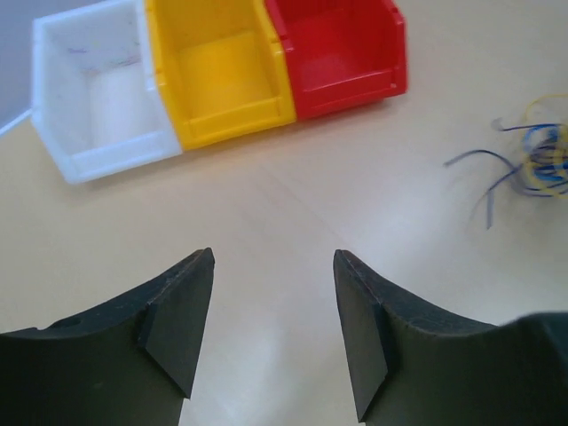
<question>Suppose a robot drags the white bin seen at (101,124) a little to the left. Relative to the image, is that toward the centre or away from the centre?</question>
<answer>away from the centre</answer>
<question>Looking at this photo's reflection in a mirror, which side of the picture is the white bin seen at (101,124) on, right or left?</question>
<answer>right</answer>
